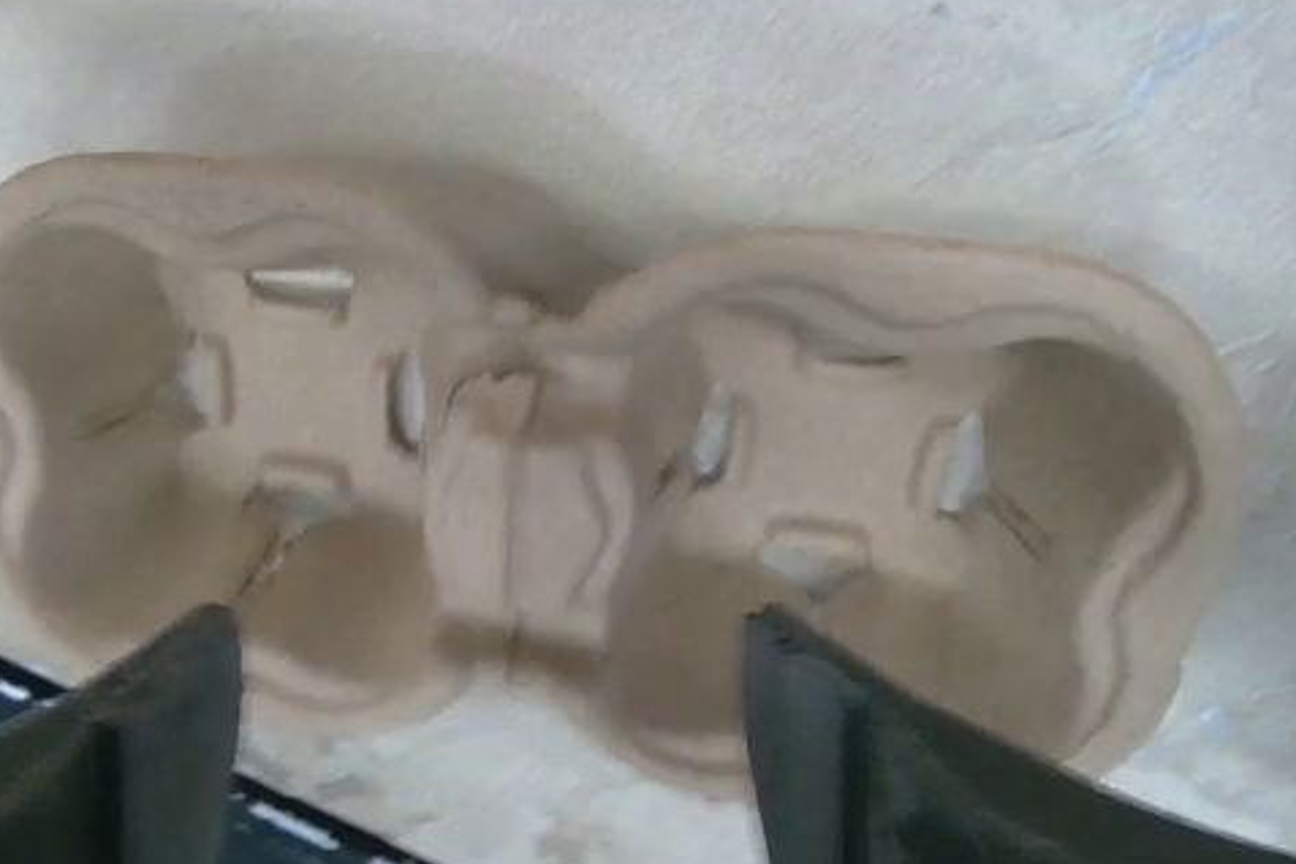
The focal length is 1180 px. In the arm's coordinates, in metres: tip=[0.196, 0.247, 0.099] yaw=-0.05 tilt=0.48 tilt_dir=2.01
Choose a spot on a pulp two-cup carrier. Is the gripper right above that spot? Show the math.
Pulp two-cup carrier: pixel (582, 487)
Spot straight below the gripper: (551, 492)
Gap right in the image ≈ 0.005 m
Gap up in the image ≈ 0.001 m
Image right, in the arm's axes = (cos(yaw), sin(yaw)) = (cos(-0.05), sin(-0.05)) = (0.999, -0.050)
Image up, in the arm's axes = (-sin(yaw), cos(yaw)) = (0.050, 0.999)
Move = gap right × image right + gap up × image up = 0.005 × (0.999, -0.050) + 0.001 × (0.050, 0.999) = (0.005, 0.001) m
Target = tip + move = (0.196, 0.247) + (0.005, 0.001) = (0.201, 0.248) m
Distance to move = √(0.005² + 0.001²) = 0.005 m
Lined up (within 0.02 m)? 0.005 < 0.02, so yes
